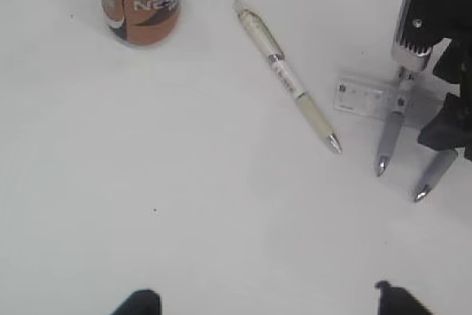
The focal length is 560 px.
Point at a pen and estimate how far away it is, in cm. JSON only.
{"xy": [255, 27], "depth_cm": 45.6}
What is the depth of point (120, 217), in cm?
40.7
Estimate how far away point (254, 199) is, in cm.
43.0
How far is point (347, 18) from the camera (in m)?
0.482
